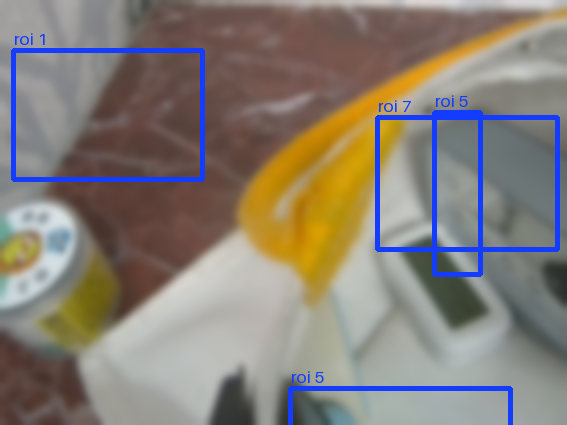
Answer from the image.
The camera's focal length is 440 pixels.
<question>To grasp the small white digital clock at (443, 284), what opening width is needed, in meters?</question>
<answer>Around 0.058 metres, I'd say.</answer>
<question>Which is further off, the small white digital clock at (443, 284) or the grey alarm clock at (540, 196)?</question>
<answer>The small white digital clock is more distant.</answer>
